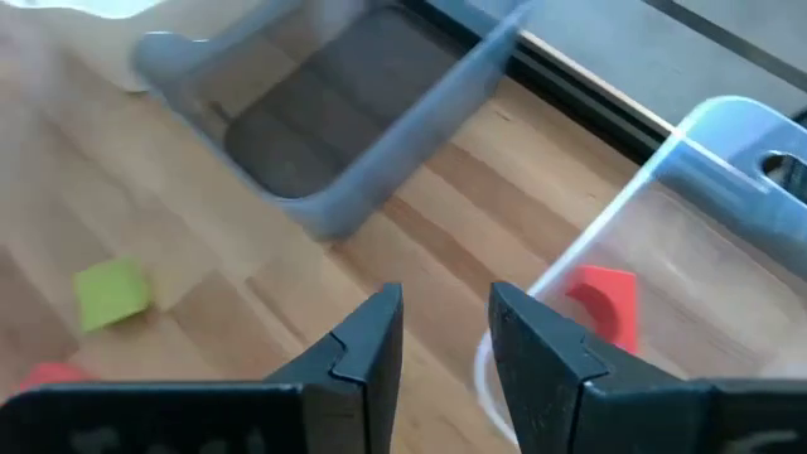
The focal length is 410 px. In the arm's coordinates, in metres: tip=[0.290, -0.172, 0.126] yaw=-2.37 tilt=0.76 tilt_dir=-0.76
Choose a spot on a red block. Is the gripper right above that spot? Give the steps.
Red block: at (600, 288)
Going straight down, the gripper lands at: (438, 353)
Error right in the picture ≈ 0.084 m
Error up in the picture ≈ 0.029 m
Picture right, in the arm's axes = (cos(yaw), sin(yaw)) = (cos(-2.37), sin(-2.37)) = (-0.717, -0.697)
Picture up, in the arm's axes = (-sin(yaw), cos(yaw)) = (0.697, -0.717)
Move = error right · picture right + error up · picture up = 0.084 · (-0.717, -0.697) + 0.029 · (0.697, -0.717) = (-0.040, -0.079) m
New position = tip + move = (0.290, -0.172) + (-0.040, -0.079) = (0.250, -0.251) m
Length of the move = √((-0.040)² + (-0.079)²) = 0.089 m
Lined up (within 0.02 m)? 0.089 ≥ 0.02, so no
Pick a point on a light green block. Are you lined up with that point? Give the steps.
Light green block: at (114, 294)
Going straight down, the gripper lands at: (438, 353)
Error right in the picture ≈ -0.183 m
Error up in the picture ≈ 0.030 m
Picture right, in the arm's axes = (cos(yaw), sin(yaw)) = (cos(-2.37), sin(-2.37)) = (-0.717, -0.697)
Picture up, in the arm's axes = (-sin(yaw), cos(yaw)) = (0.697, -0.717)
Move = error right · picture right + error up · picture up = -0.183 · (-0.717, -0.697) + 0.030 · (0.697, -0.717) = (0.152, 0.106) m
New position = tip + move = (0.290, -0.172) + (0.152, 0.106) = (0.442, -0.066) m
Length of the move = √(0.152² + 0.106²) = 0.185 m
Lined up (within 0.02 m)? 0.185 ≥ 0.02, so no
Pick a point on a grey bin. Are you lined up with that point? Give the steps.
Grey bin: at (325, 93)
Going straight down, the gripper lands at: (438, 353)
Error right in the picture ≈ -0.076 m
Error up in the picture ≈ 0.179 m
Picture right, in the arm's axes = (cos(yaw), sin(yaw)) = (cos(-2.37), sin(-2.37)) = (-0.717, -0.697)
Picture up, in the arm's axes = (-sin(yaw), cos(yaw)) = (0.697, -0.717)
Move = error right · picture right + error up · picture up = -0.076 · (-0.717, -0.697) + 0.179 · (0.697, -0.717) = (0.179, -0.075) m
New position = tip + move = (0.290, -0.172) + (0.179, -0.075) = (0.469, -0.247) m
Length of the move = √(0.179² + (-0.075)²) = 0.194 m
Lined up (within 0.02 m)? 0.194 ≥ 0.02, so no
